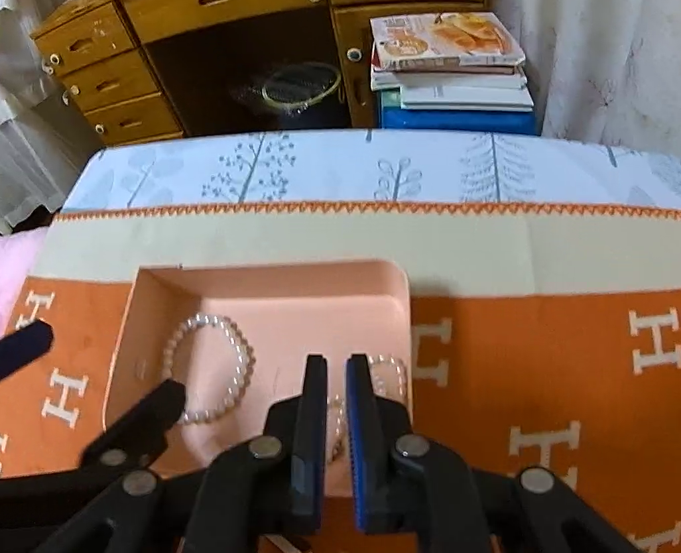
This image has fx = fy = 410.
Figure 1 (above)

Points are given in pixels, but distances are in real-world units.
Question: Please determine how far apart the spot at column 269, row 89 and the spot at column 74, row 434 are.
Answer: 43.9 inches

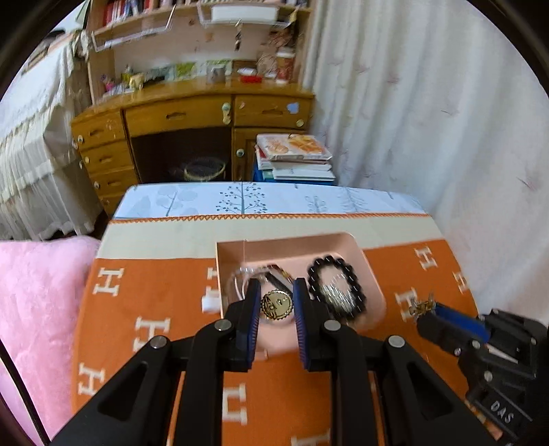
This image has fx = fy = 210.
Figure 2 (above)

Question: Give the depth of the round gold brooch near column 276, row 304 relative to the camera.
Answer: 4.8 inches

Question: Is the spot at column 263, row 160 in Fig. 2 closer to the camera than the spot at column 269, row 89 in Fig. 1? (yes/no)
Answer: yes

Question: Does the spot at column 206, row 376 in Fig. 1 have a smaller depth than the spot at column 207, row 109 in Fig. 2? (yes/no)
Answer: yes

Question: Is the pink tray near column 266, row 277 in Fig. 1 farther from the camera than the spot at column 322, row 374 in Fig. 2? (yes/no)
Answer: yes

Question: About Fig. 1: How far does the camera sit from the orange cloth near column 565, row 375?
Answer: 8.6 inches

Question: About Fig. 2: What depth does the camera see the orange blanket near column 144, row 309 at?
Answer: 8.4 inches

